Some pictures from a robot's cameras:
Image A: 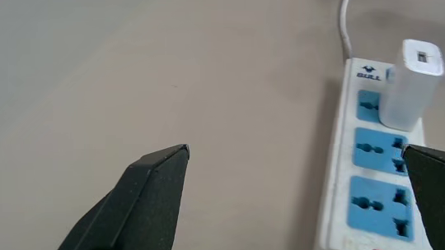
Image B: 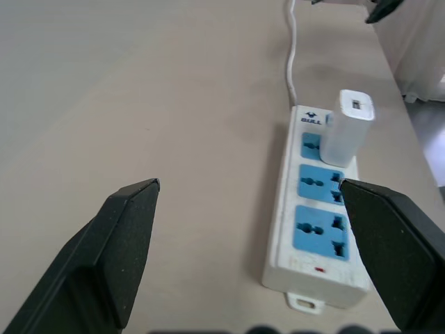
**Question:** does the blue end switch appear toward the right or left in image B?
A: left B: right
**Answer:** B: right

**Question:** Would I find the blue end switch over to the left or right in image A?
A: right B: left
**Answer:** A: right

